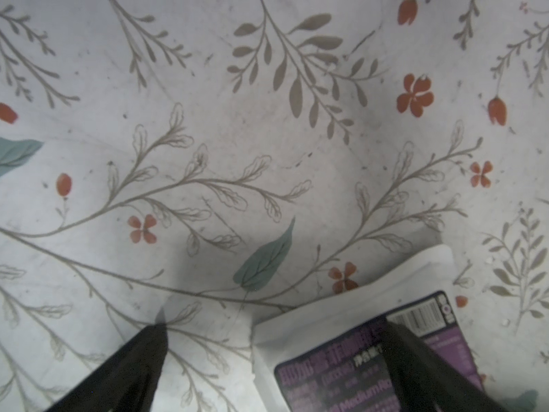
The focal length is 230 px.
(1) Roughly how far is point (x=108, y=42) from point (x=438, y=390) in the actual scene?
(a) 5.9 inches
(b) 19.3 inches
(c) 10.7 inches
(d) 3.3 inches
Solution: (a)
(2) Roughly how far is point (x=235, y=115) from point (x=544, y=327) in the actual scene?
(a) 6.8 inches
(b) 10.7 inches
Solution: (a)
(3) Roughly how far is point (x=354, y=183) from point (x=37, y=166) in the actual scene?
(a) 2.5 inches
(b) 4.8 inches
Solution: (b)
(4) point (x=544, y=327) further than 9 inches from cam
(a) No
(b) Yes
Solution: (a)
